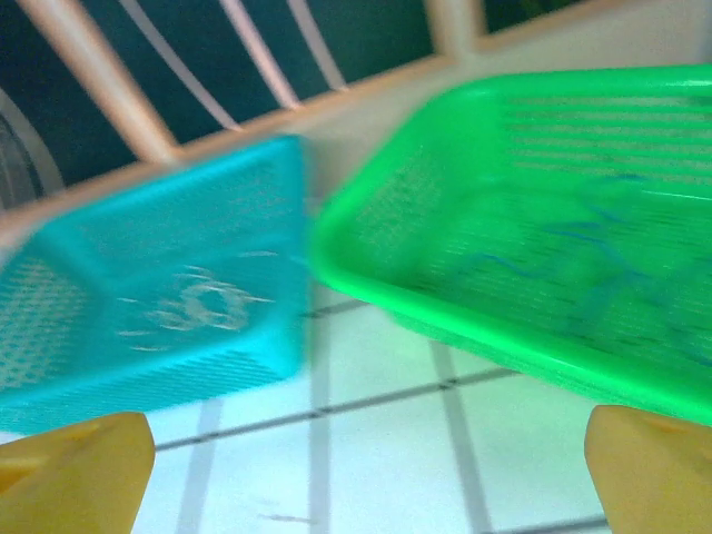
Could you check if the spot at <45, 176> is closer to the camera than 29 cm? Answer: no
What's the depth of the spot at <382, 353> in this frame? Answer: 35.3 cm
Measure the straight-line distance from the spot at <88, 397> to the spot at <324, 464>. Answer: 19.1 cm
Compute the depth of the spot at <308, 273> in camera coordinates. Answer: 30.5 cm
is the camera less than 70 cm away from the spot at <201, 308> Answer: yes
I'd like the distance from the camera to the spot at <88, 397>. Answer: 33.7 cm
